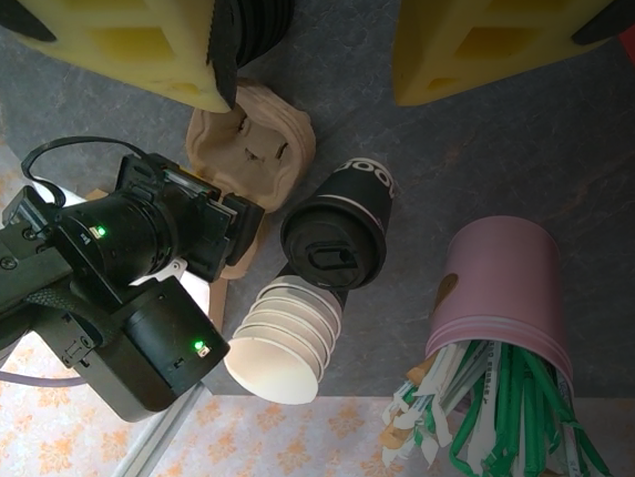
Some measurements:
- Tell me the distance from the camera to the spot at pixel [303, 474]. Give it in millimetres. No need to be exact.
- Roughly 610 mm.
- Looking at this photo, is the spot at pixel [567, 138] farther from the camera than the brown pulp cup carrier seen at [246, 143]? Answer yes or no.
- No.
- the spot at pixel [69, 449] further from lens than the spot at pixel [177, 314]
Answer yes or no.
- Yes.
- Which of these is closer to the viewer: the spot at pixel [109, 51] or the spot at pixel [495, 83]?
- The spot at pixel [109, 51].
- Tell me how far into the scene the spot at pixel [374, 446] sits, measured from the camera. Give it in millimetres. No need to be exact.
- Roughly 597 mm.
